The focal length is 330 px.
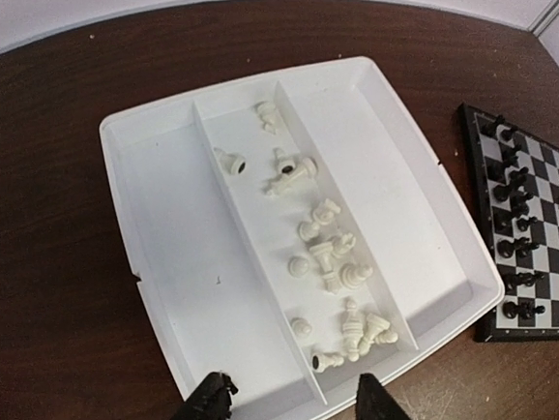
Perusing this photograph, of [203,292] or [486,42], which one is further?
[486,42]

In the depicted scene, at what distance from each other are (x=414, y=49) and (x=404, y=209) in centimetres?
25.7

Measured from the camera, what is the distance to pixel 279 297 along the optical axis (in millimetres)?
244

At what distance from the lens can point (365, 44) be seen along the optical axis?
1.237 feet

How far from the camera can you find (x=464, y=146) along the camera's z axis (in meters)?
0.337

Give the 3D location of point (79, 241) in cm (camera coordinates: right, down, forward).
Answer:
(-16.8, 2.5, 23.8)

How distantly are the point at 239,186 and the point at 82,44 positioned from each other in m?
0.285

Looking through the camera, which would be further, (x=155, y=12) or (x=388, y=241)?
(x=155, y=12)

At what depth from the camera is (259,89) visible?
0.944ft

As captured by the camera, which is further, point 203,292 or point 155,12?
point 155,12

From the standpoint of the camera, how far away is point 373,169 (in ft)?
0.983

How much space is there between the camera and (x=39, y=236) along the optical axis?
232mm

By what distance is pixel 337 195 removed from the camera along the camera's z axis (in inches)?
10.22

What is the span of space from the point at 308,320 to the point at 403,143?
192 mm

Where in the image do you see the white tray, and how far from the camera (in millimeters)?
(184, 251), 246 millimeters

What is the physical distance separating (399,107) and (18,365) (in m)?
0.416

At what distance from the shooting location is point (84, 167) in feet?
0.859

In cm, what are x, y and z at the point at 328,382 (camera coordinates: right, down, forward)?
(3.7, 13.3, 22.4)
